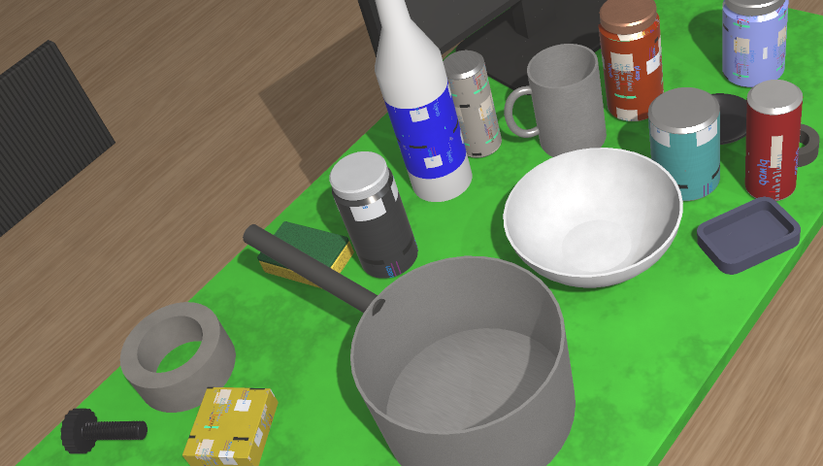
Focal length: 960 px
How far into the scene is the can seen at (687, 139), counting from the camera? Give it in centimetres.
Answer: 100.7 centimeters.
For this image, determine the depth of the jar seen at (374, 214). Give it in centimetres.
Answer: 102.4 centimeters.
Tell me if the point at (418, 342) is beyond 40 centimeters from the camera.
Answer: Yes.
